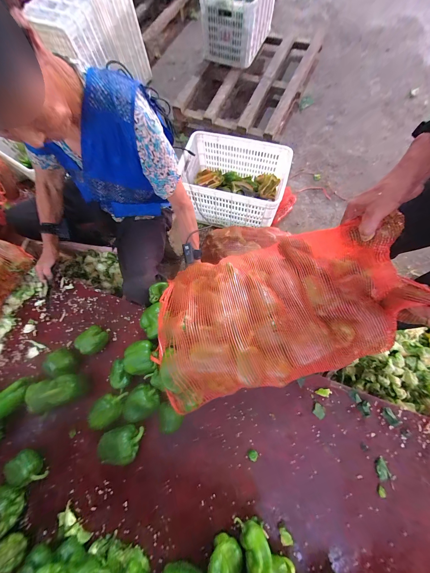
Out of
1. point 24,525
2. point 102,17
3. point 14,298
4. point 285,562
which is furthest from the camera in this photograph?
point 102,17

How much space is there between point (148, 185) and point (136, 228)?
192 millimetres

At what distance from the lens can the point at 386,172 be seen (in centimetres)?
121.6

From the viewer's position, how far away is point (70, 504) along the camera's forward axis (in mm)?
576

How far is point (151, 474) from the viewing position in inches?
23.34

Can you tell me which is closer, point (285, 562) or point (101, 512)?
point (285, 562)

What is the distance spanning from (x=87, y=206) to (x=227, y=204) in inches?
23.89

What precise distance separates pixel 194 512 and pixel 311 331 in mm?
591

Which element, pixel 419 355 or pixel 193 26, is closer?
pixel 419 355

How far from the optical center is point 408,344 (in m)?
0.775

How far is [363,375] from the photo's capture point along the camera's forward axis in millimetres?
789

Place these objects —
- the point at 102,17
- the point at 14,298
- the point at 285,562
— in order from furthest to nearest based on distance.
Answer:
the point at 102,17 → the point at 14,298 → the point at 285,562

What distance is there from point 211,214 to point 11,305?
932 millimetres

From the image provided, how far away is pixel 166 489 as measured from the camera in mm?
582

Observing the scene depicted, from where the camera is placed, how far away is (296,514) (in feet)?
1.846

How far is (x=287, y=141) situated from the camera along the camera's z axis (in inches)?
53.02

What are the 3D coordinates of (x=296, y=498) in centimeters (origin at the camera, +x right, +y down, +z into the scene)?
(22.5, 58.5, 57.2)

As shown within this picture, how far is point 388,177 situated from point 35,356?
1.058 m

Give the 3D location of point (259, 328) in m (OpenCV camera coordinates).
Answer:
(0.107, 0.102, 0.502)

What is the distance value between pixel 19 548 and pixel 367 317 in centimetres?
107.5

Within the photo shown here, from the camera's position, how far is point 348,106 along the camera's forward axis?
4.663ft

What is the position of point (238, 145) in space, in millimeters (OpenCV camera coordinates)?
(120, -716, 1052)

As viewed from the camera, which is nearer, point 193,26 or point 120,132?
point 120,132
